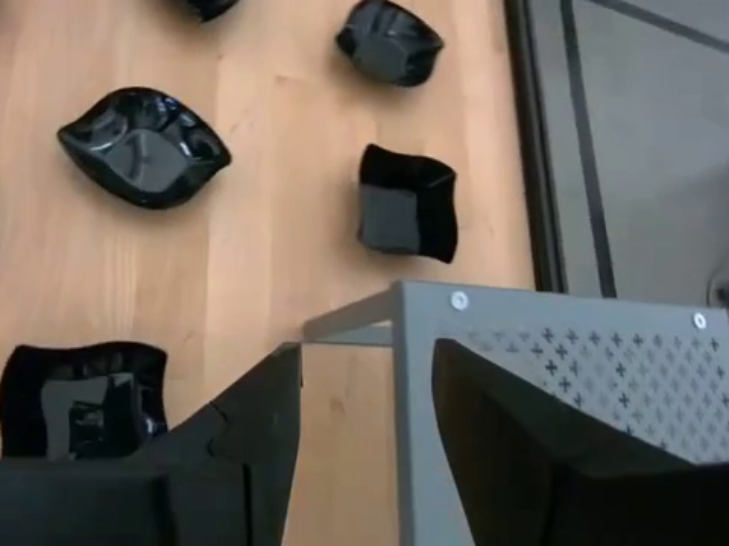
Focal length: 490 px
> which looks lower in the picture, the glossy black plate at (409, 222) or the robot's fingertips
The robot's fingertips.
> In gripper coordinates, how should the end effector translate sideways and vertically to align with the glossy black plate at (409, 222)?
Right: 6.4 centimeters, then down: 4.3 centimeters.
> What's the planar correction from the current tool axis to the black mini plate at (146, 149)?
Left: 12.5 centimeters, then up: 1.9 centimeters.
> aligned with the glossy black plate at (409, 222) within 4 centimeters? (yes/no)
No.
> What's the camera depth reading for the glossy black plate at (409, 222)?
About 39.6 centimeters.
